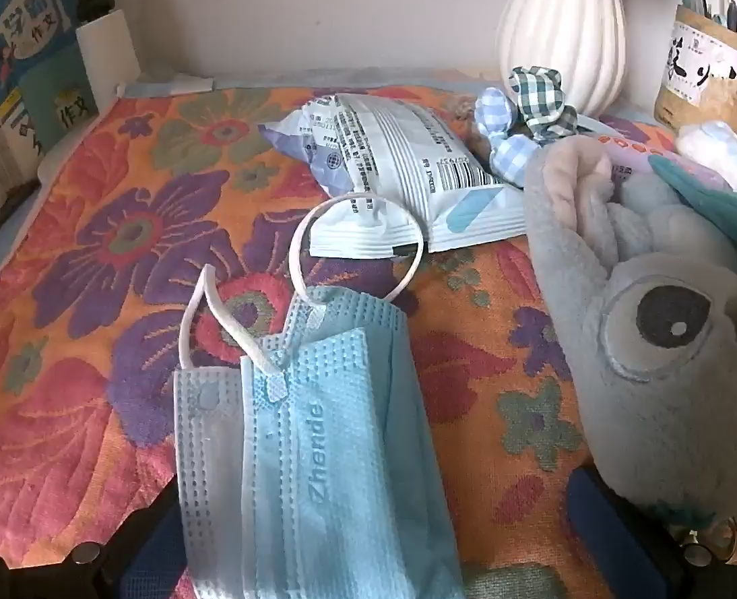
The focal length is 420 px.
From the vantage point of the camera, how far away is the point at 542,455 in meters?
0.107

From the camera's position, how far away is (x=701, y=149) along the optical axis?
7.97 inches

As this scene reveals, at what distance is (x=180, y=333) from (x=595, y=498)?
0.463ft

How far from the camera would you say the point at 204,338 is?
0.456 feet

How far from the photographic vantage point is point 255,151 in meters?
0.226

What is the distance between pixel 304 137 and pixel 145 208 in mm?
96

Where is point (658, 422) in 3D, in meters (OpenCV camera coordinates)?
(0.058, 0.023, 0.065)

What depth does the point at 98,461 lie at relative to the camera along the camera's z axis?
0.107 m

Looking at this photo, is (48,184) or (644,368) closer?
(644,368)

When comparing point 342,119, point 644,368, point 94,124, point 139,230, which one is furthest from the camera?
point 94,124

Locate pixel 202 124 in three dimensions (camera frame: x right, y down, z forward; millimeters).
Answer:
(-115, -124, 254)

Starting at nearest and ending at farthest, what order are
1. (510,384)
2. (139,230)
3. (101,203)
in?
(510,384) < (139,230) < (101,203)

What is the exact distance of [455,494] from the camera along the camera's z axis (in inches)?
3.99

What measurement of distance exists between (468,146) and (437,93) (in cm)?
16.1

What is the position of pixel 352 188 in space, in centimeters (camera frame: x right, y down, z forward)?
(-0.6, -3.8, 13.7)

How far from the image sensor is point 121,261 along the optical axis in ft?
0.562

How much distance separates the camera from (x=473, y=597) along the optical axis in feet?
0.269

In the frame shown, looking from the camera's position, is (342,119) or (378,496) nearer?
(378,496)

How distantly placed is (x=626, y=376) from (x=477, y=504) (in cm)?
5.4

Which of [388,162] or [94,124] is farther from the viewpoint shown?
[94,124]

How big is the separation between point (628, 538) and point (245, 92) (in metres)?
0.335

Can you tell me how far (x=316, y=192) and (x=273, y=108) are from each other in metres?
0.115

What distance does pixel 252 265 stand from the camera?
0.533 ft
